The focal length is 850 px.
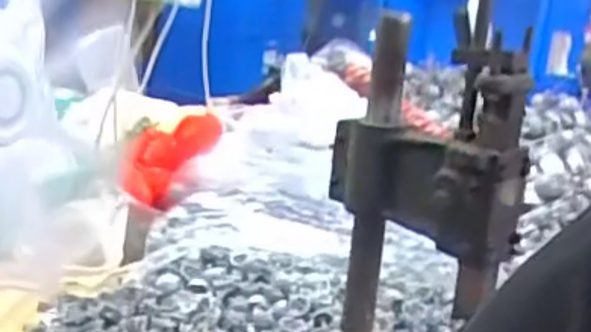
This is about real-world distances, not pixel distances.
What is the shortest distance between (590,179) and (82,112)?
0.807 m

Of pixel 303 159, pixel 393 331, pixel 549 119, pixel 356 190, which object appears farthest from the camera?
pixel 549 119

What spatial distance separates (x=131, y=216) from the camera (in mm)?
1037

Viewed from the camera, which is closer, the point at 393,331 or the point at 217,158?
the point at 393,331

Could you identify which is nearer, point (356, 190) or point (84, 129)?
point (356, 190)

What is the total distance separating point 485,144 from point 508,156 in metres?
0.020

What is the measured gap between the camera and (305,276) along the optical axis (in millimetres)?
903

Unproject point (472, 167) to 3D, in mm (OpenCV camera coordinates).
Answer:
(136, 1, 669)

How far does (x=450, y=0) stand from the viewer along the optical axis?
9.268 feet

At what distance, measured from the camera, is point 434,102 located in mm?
2059

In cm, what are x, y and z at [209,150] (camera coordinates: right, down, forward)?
(-10.9, -1.9, 107.3)

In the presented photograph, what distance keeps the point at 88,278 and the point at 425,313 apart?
369 millimetres

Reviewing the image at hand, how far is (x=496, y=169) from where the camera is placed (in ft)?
2.180

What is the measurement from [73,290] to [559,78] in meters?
1.476

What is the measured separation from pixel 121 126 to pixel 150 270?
0.482 meters

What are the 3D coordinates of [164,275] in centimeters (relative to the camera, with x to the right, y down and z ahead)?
(-13.9, 11.6, 89.7)

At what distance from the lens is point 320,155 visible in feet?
3.894

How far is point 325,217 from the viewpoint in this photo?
3.521 feet

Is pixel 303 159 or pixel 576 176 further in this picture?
pixel 576 176

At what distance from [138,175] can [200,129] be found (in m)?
0.102

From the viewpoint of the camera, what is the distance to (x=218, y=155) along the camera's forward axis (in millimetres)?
1079

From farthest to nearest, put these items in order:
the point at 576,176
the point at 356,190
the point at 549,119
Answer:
the point at 549,119 > the point at 576,176 > the point at 356,190

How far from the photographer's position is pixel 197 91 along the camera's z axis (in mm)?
1753
